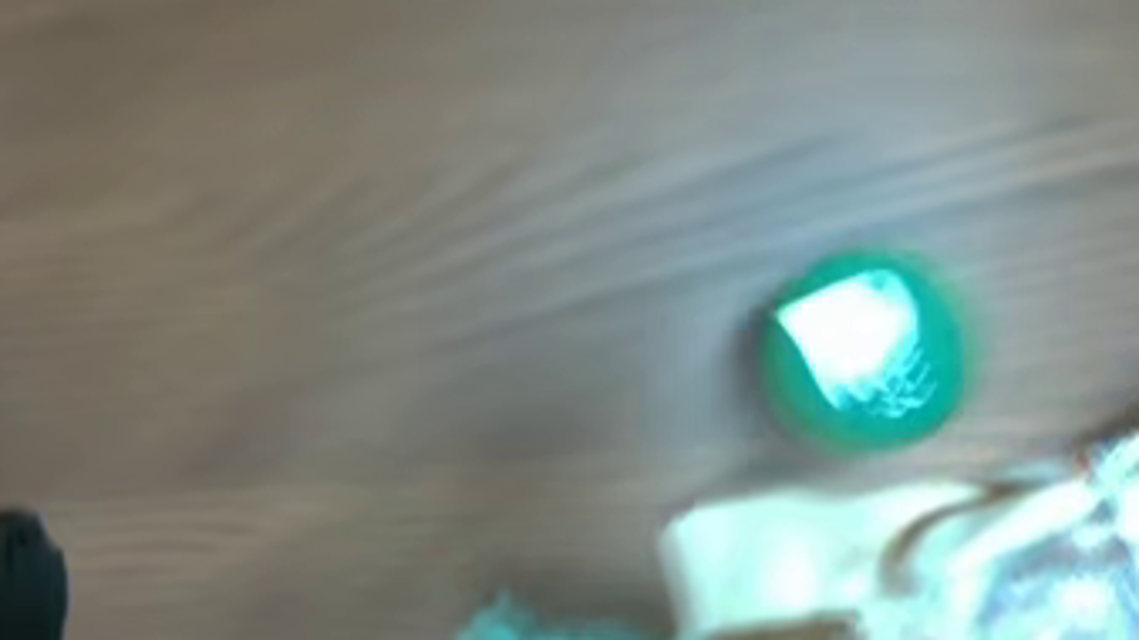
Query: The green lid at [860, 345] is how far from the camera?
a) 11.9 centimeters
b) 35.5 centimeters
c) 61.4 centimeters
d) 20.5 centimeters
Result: b) 35.5 centimeters
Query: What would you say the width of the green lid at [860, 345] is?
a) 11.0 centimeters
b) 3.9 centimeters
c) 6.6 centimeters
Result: c) 6.6 centimeters
